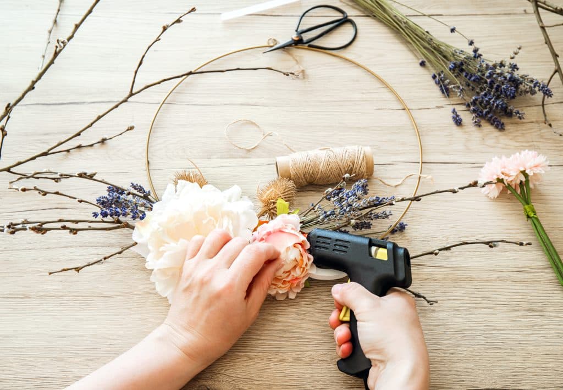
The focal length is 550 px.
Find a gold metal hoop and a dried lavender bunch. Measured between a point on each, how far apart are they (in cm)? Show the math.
Gold metal hoop: pixel (309, 49), depth ~ 64.1 cm
Dried lavender bunch: pixel (347, 207), depth ~ 54.8 cm
Gap in the image plane ~ 18.7 cm
Depth gap = 64.1 - 54.8 = 9.3 cm
Distance = sqrt(gap in the image plane**2 + depth gap**2) = sqrt(18.7**2 + 9.3**2) = 20.9 cm
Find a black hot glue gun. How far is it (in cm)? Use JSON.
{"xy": [362, 271], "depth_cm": 53.6}
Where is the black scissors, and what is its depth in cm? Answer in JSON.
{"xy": [323, 33], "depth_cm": 64.1}
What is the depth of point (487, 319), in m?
0.570
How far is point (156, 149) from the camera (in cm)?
61.2
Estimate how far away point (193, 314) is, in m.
0.524
